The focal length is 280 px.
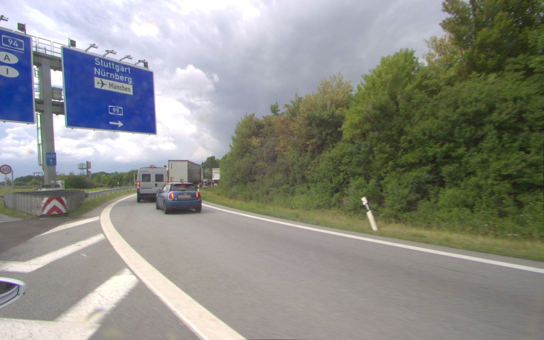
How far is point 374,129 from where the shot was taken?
43.7 feet

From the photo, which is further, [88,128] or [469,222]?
[88,128]

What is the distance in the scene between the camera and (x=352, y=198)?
12.5m

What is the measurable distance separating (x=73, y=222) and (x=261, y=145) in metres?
21.4

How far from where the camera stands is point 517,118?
28.3 feet

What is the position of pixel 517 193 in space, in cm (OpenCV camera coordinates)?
(766, 54, 869)

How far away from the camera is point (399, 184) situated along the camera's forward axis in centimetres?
1144

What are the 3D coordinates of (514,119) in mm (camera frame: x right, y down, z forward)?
(7516, -1672, 8628)

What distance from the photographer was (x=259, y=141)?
27.7 meters

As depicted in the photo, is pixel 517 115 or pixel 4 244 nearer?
pixel 4 244

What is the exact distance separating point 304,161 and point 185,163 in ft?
79.1

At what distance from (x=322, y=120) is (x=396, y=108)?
5747 millimetres

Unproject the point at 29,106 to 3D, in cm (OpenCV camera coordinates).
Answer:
(-1611, -436, 1841)

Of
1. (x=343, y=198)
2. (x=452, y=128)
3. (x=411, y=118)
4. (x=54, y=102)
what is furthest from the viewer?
(x=54, y=102)

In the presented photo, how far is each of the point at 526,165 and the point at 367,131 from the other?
6136mm

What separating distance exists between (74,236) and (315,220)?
24.4 ft

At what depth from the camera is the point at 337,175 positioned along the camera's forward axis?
1520cm

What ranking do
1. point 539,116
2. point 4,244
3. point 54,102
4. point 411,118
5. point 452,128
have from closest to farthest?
1. point 4,244
2. point 539,116
3. point 452,128
4. point 411,118
5. point 54,102

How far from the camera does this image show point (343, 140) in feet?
52.4

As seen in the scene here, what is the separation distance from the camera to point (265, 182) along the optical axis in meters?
20.2

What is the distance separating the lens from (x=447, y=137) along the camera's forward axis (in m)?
10.6

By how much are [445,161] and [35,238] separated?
13.0m

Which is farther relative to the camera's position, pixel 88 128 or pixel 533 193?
pixel 88 128
